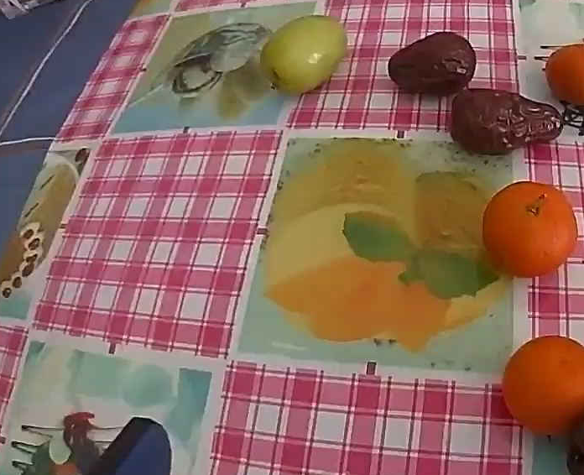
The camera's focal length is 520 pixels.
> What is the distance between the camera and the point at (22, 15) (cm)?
46.5 cm
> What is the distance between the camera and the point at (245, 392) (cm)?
20.4 cm
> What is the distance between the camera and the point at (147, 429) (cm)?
9.1 cm
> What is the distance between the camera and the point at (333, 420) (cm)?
18.9 cm
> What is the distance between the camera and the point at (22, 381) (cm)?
23.6 cm
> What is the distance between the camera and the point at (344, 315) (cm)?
21.0 cm
